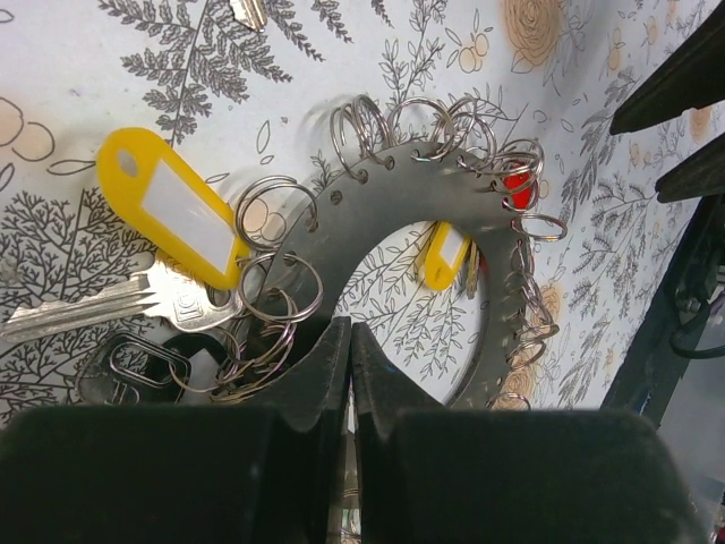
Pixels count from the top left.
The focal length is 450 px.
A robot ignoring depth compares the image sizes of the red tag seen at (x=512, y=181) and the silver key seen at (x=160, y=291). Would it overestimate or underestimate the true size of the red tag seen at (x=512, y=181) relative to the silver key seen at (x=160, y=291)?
underestimate

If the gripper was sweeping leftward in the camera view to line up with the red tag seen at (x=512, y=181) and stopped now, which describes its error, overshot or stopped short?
overshot

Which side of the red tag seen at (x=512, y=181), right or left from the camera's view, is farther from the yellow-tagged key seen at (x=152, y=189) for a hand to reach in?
right

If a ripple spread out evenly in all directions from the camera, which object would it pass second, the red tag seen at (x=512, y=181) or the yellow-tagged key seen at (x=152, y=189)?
the red tag

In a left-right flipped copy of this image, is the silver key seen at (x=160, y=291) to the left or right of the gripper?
right

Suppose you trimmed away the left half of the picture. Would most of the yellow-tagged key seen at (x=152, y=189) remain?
no

